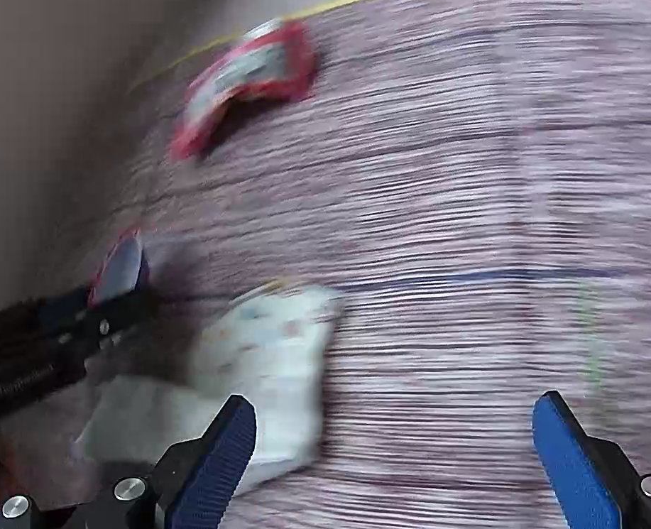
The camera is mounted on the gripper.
What depth does the camera see the spot at pixel [312, 207] at? Use a full sentence.
From the viewpoint of this photo, the spot at pixel [312, 207] is 22.7 cm away.

Now find how far the spot at pixel [300, 444] is from the spot at pixel [169, 329]. Use a full sentence.
The 3D distance between the spot at pixel [169, 329] and the spot at pixel [300, 444] comes to 10.8 cm.

Find the depth of the spot at pixel [642, 108]. Use a full sentence.
The camera sees the spot at pixel [642, 108] at a depth of 16.5 cm.

What's the distance between the spot at pixel [329, 464] and the spot at pixel [312, 207]? Use a full sentence.
The distance from the spot at pixel [329, 464] to the spot at pixel [312, 207] is 12.6 cm.

